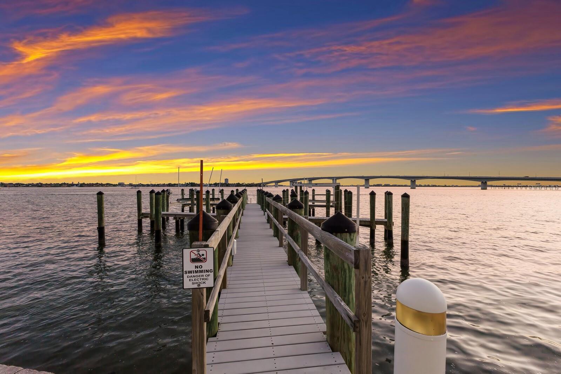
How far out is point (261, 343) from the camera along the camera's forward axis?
13.0 feet

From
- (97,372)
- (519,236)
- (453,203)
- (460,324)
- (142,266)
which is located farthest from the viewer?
(453,203)

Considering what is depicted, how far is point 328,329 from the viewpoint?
3871 mm

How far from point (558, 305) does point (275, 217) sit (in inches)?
367

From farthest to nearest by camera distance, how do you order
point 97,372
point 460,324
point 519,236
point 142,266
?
point 519,236 > point 142,266 > point 460,324 > point 97,372

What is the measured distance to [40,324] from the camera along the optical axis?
7.68 metres

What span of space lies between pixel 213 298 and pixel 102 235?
17720 millimetres

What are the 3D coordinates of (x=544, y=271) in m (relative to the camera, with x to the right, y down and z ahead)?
(11.18, 3.57, 12.76)

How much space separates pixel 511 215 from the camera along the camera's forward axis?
38.6 metres

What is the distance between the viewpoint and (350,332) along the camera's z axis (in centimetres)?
338

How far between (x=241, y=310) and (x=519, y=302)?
8.94 meters

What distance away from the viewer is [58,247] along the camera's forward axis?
17672 mm

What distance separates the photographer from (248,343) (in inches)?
157

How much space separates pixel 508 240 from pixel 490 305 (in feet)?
48.3

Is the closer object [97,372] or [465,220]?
[97,372]

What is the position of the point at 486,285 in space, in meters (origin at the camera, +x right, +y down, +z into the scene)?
(7.32, 3.49, 10.68)

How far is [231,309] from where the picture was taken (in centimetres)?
507

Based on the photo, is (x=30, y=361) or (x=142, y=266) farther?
(x=142, y=266)

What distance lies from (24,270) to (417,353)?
16216mm

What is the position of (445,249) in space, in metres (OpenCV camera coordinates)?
(9.31, 3.53, 16.98)

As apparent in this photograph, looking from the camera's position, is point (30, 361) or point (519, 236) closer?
point (30, 361)

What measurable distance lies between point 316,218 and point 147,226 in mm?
18170

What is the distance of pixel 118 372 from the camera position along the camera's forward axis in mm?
5562
